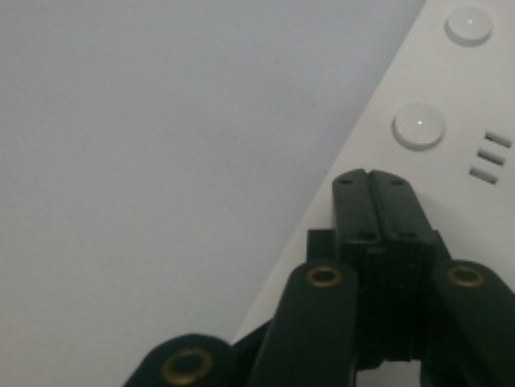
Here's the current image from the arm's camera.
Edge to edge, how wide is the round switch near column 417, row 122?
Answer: 1.5 cm
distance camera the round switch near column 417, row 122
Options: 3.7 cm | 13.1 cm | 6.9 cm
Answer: 13.1 cm
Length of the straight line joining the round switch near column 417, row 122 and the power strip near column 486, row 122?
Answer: 2.2 cm
